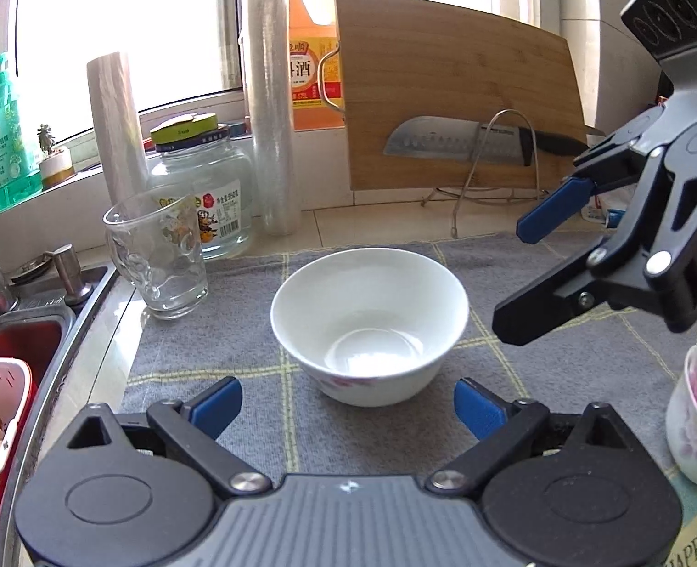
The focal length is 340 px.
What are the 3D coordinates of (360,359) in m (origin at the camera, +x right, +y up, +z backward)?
(0.008, -0.048, -0.217)

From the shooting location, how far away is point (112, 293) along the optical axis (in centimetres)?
29.6

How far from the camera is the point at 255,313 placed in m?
0.262

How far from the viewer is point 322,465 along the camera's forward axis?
0.511ft

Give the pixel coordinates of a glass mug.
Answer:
(158,257)

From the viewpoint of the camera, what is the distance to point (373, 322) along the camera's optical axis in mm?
238

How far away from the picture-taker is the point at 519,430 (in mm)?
75

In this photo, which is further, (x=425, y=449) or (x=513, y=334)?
(x=425, y=449)

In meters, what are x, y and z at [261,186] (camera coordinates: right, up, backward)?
(-0.093, 0.104, -0.351)

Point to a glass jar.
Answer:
(206, 193)

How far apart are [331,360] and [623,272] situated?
17.7cm

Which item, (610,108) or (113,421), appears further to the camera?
(610,108)

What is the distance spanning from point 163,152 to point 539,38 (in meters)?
0.490

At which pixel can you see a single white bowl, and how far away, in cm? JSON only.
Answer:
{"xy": [370, 326], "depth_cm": 23.9}

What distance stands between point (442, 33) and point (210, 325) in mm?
397

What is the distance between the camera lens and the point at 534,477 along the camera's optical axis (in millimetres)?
50

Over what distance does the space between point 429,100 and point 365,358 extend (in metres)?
0.279

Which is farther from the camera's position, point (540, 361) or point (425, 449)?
point (540, 361)

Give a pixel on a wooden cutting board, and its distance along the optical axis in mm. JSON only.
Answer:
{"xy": [458, 92], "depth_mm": 329}

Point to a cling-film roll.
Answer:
(272,129)

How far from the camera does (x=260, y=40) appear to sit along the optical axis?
0.864 ft

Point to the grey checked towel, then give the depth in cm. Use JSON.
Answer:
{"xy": [206, 349], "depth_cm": 22.8}

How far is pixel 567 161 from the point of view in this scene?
361mm
